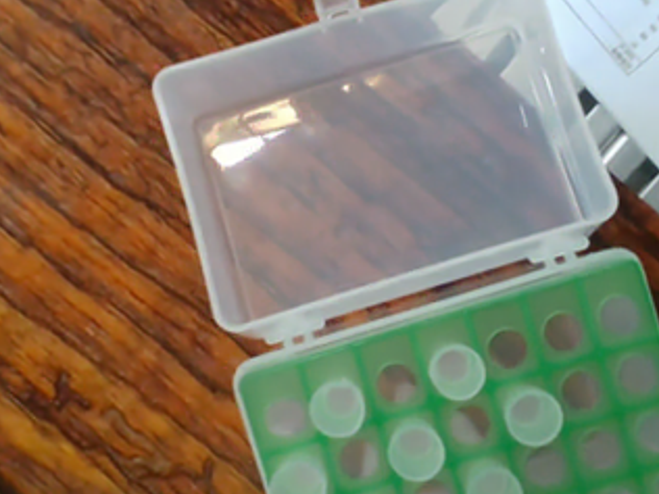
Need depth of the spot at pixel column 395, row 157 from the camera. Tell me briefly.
Estimated at 15.1 inches.
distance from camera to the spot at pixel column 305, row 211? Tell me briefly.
15.0 inches or so.
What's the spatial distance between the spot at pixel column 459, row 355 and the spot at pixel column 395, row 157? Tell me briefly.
5.4 inches or so.
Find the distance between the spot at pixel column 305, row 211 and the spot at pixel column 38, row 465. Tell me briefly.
Approximately 6.3 inches.
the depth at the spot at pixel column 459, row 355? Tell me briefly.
Roughly 10.4 inches.
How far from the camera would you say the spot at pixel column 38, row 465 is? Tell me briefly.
Approximately 16.2 inches.
